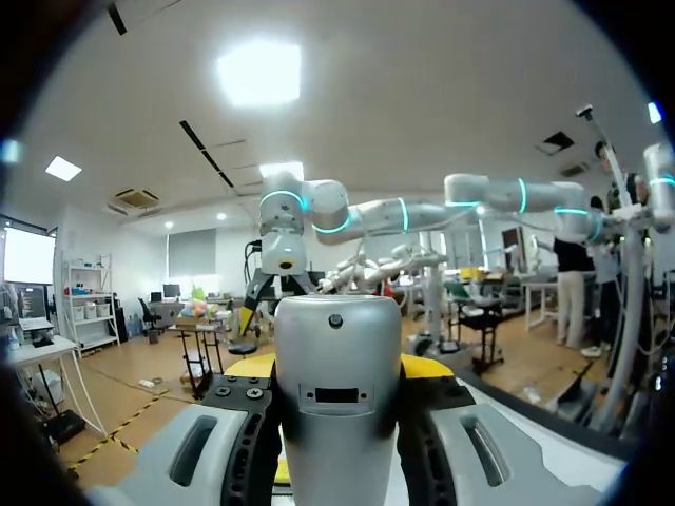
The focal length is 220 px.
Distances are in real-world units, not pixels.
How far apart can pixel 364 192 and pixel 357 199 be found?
0.754ft

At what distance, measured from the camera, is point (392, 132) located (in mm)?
2224

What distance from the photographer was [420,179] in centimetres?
359.5

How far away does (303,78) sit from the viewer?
4.361ft

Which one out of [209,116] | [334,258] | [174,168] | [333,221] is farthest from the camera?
[334,258]

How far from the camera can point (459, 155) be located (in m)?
2.648

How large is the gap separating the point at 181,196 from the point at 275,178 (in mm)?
3766

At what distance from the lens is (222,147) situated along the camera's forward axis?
6.731 ft

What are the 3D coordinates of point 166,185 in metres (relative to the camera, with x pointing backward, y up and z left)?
(-2.461, 1.157, 2.682)

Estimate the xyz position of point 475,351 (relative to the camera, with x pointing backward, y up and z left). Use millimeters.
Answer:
(-2183, -1087, -1586)

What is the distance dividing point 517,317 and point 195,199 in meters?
6.335

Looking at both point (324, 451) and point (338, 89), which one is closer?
point (324, 451)

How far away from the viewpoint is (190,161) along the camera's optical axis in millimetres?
2128

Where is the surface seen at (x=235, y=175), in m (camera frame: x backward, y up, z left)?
(-2.830, 1.251, 1.563)

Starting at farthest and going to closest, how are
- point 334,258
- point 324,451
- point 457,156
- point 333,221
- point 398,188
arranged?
point 334,258 > point 398,188 > point 457,156 > point 333,221 > point 324,451

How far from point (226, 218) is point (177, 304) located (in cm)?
230.0

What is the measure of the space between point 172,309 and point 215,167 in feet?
11.756

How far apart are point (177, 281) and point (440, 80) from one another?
19.370ft

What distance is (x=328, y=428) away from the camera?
6.8cm

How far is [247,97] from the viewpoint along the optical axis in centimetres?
134.2

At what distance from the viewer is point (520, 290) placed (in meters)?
3.699

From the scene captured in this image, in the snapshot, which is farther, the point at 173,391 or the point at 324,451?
the point at 173,391

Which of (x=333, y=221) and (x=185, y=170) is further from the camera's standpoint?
(x=185, y=170)
